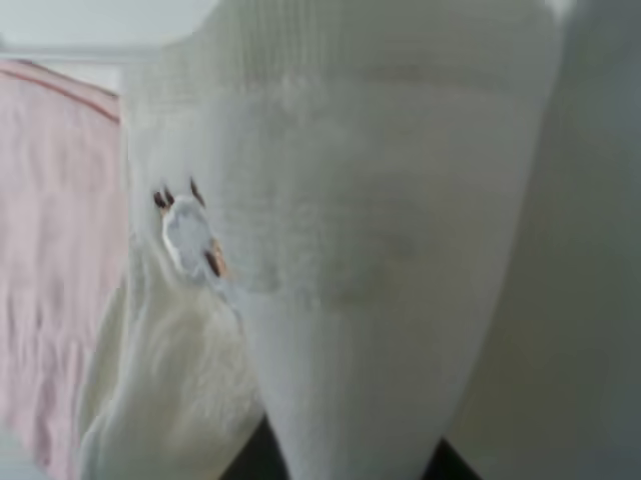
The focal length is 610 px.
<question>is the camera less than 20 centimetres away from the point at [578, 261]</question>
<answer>Yes</answer>
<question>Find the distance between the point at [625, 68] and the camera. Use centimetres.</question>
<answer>14.0 centimetres</answer>
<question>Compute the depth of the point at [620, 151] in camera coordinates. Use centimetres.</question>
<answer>14.2 centimetres</answer>
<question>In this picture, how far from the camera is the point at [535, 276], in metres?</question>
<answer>0.160 metres</answer>
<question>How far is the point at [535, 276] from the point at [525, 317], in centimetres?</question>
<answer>1.2 centimetres</answer>
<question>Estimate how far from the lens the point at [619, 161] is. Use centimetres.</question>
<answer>14.3 centimetres</answer>
